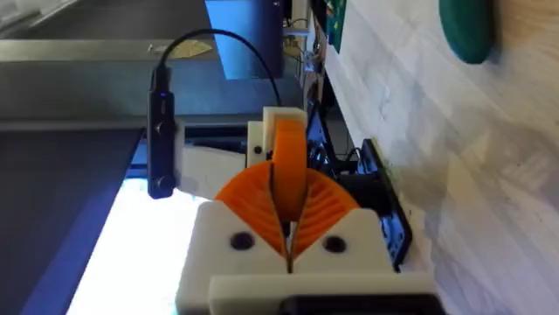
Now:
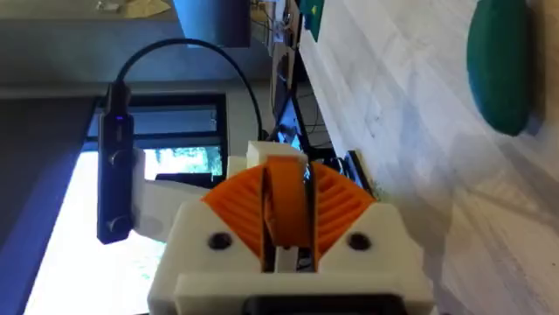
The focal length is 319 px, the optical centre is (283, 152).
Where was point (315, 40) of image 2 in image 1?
[338, 52]
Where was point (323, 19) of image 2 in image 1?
[343, 31]
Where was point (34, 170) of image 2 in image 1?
[83, 193]
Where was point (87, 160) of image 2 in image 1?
[130, 186]
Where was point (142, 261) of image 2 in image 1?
[174, 285]
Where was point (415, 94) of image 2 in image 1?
[415, 68]
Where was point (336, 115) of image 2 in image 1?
[355, 112]
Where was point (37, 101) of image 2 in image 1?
[91, 133]
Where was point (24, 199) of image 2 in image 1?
[71, 219]
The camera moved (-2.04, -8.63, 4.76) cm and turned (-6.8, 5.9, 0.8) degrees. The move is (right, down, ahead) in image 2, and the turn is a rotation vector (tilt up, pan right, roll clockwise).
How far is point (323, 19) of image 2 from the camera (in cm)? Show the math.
Match in image 1: (343, 31)
Lens distortion: small
Without the rotation = (343, 31) rotated by (6.8, -5.9, -0.8) degrees = (310, -13)
Shift in y = -13 - 19 = -32 px
Pixels from centre = -13 - 152 = -165 px
Depth = (focal length * move down - pixels from centre * move ahead) / shift = (319 * (-8.63) - (-165) * 4.76) / (-32) = (-2752.97 - (-785.4)) / (-32) = -1967.57 / (-32) = 61.5 cm
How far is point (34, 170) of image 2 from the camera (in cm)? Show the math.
Match in image 1: (83, 193)
Lens distortion: small
Without the rotation = (83, 193) rotated by (6.8, -5.9, -0.8) degrees = (36, 160)
Shift in y = 160 - 170 = -10 px
Pixels from centre = 160 - 152 = 8 px
Depth = (focal length * move down - pixels from centre * move ahead) / shift = (319 * (-8.63) - 8 * 4.76) / (-10) = (-2752.97 - 38.08) / (-10) = -2791.05 / (-10) = 279.1 cm
